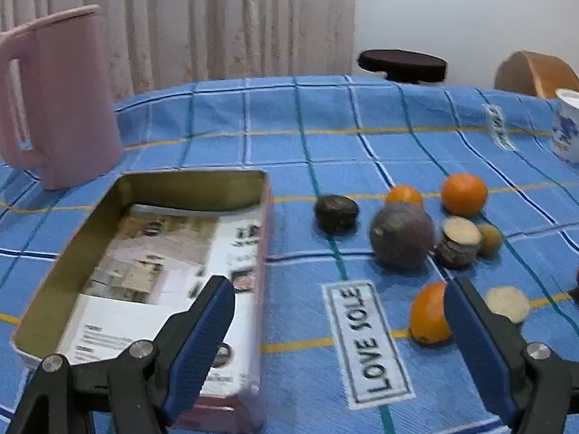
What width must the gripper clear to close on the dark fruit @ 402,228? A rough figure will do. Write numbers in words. Forty-seven millimetres
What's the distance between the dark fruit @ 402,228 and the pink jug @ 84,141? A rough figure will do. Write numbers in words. Three hundred seventy-four millimetres
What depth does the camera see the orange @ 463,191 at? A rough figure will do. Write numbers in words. Three hundred three millimetres
